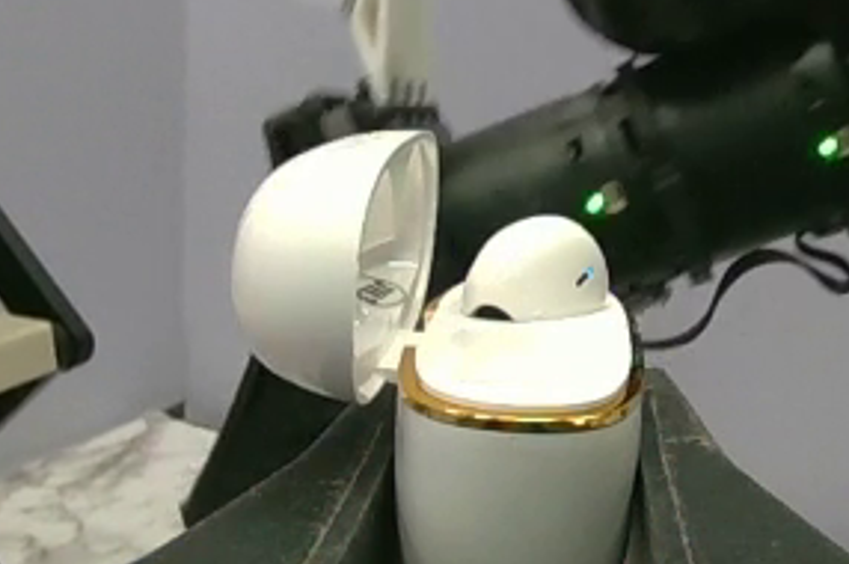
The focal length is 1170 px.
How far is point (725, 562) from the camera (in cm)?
8.6
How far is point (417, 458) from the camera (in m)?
0.109
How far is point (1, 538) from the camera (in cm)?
78.4
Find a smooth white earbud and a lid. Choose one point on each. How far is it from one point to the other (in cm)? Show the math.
Smooth white earbud: at (541, 268), depth ≈ 12.8 cm
Lid: at (336, 235), depth ≈ 11.7 cm
Gap across the image ≈ 2.1 cm
Depth gap = 12.8 - 11.7 = 1.1 cm
Straight-line distance = √(gap across the image² + depth gap²) = √(2.1² + 1.1²) = 2.4 cm
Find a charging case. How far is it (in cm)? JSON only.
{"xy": [520, 414], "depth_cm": 10.7}
